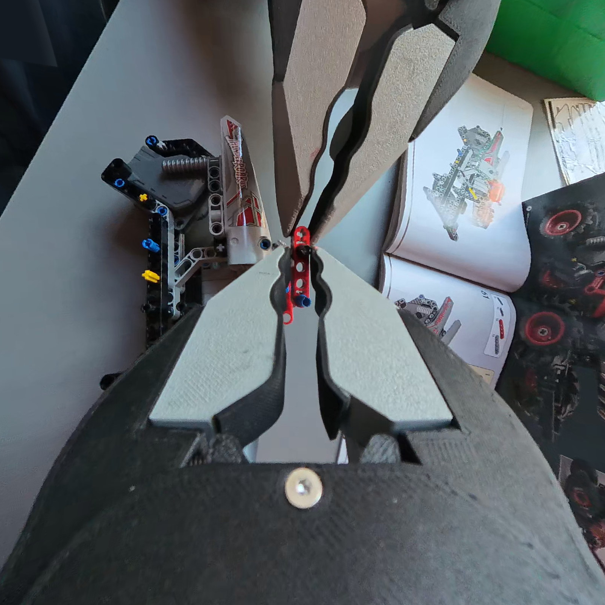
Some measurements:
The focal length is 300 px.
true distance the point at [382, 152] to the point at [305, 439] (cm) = 19.1
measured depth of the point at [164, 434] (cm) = 6.4
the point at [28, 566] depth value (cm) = 4.8
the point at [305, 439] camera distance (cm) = 22.5
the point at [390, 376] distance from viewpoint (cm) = 7.6
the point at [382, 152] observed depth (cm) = 12.9
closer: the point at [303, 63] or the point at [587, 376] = point at [303, 63]
